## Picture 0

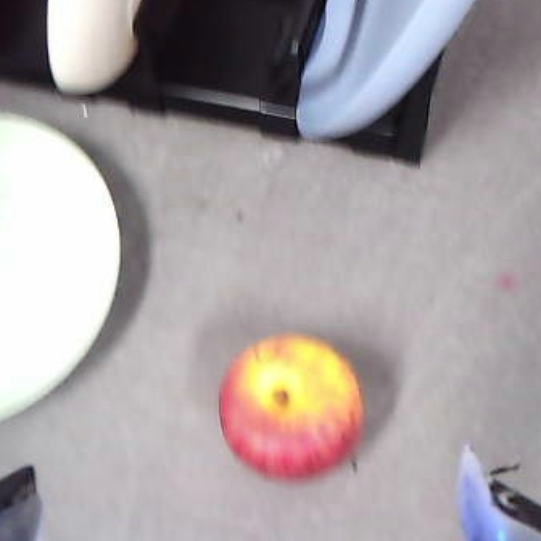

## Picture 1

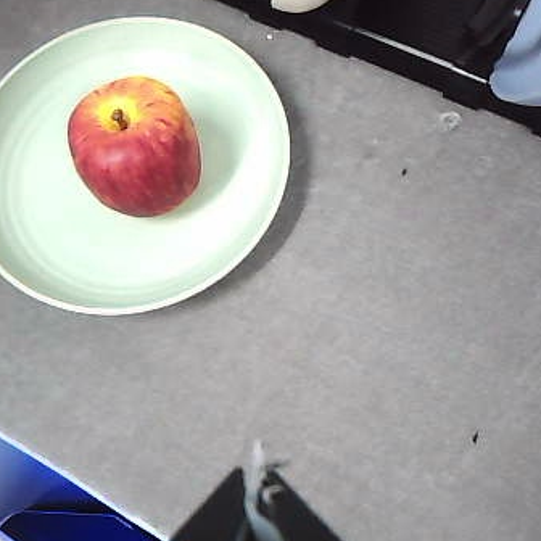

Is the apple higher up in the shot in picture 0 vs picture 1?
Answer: no
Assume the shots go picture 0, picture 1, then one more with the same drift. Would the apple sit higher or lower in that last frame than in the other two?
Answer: higher
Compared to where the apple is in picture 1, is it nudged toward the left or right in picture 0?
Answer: right
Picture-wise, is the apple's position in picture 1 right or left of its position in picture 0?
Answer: left
